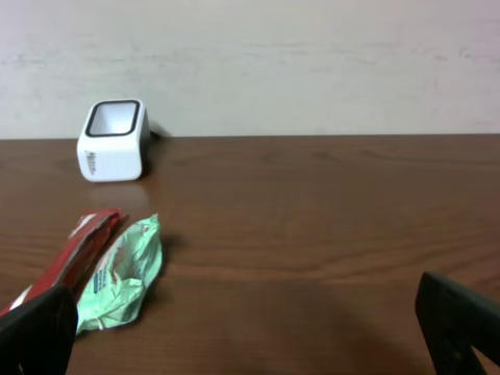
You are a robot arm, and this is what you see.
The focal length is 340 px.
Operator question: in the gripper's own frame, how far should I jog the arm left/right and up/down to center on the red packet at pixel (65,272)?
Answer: Move 15.3 centimeters to the left and 12.0 centimeters down.
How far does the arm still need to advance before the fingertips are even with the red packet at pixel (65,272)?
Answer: Looks like 16.4 centimeters.
